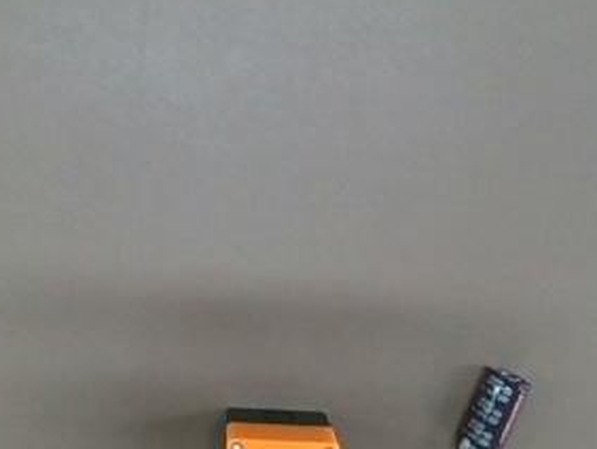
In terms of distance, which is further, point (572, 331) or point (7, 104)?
point (572, 331)

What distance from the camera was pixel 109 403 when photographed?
571 millimetres

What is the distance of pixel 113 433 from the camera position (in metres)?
0.574

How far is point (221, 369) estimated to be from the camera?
0.577 m

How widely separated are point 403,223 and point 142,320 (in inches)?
7.62

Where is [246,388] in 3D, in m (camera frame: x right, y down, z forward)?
(-0.038, 0.116, 0.580)

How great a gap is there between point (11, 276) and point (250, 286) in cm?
16.7

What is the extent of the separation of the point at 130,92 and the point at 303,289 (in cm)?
18.1

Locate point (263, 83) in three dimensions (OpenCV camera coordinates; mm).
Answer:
(-25, -96, 559)

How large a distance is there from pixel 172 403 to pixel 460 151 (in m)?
0.267

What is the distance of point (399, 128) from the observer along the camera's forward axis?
572 mm

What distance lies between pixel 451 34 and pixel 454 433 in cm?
28.0

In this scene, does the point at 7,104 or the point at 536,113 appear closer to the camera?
the point at 7,104

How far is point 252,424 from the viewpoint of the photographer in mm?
551

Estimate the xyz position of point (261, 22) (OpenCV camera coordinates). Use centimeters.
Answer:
(-2.6, -13.7, 55.4)

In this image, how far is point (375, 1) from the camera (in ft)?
1.840

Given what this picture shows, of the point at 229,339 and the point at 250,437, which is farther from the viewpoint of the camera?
the point at 229,339

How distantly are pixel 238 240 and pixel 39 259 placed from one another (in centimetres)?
13.9

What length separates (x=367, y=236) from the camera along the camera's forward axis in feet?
1.894

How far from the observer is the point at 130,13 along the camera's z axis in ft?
1.786

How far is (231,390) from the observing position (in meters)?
0.579
